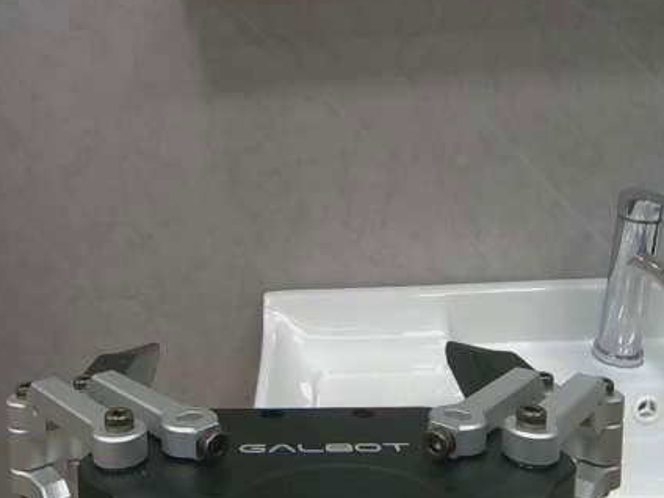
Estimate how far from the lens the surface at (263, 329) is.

I'd estimate 69.9 centimetres.

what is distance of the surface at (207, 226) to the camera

72.0 centimetres or so.

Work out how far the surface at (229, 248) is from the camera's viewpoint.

Maybe 73.0 centimetres.

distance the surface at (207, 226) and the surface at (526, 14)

roughly 42.5 centimetres

